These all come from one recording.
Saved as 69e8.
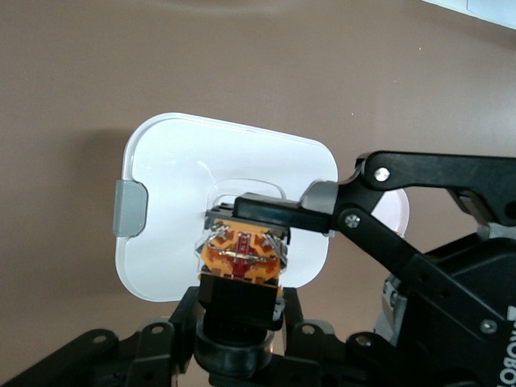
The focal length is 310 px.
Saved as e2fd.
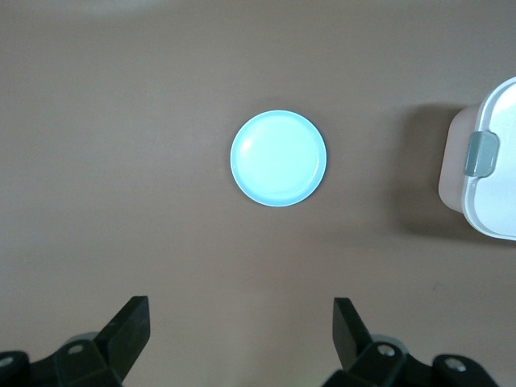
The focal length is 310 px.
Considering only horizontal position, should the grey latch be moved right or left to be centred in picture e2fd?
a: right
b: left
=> b
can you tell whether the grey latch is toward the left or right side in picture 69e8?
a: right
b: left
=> b
